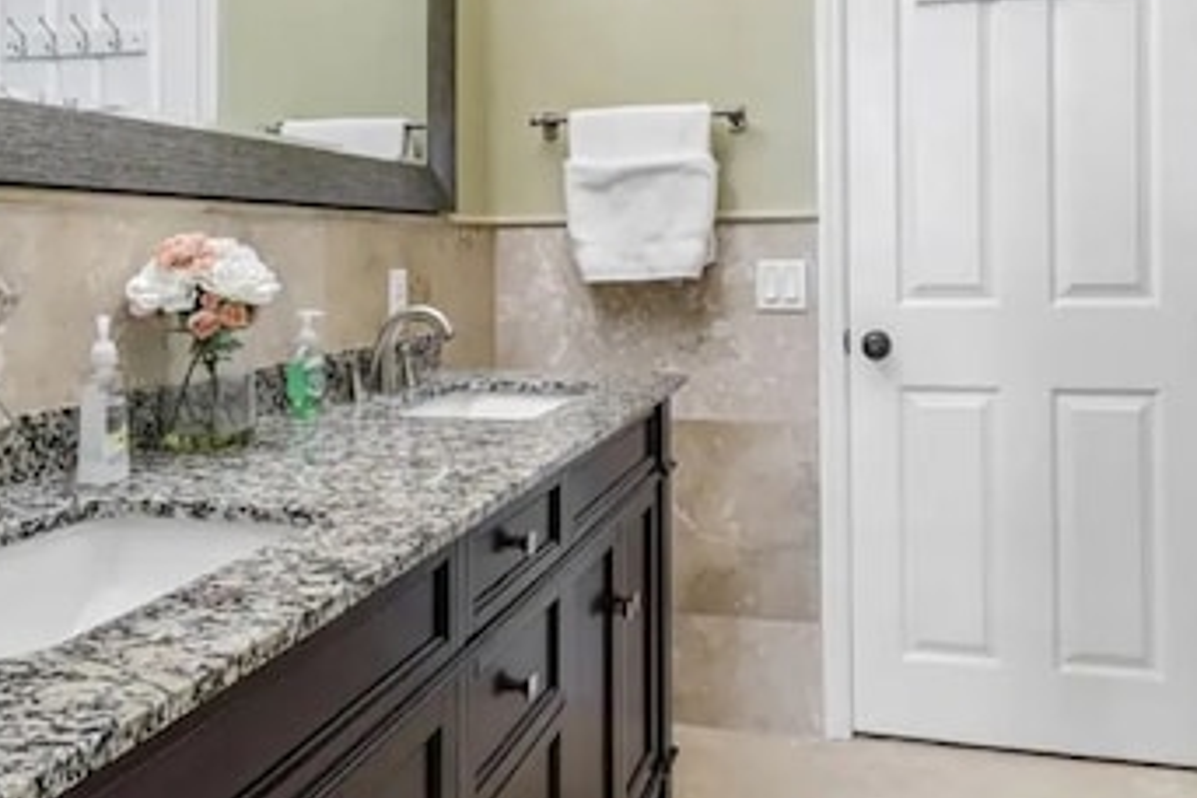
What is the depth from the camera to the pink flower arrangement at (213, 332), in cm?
152.5
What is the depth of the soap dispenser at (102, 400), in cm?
138.1
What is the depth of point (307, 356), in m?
1.875
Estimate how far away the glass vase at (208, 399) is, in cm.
158.8
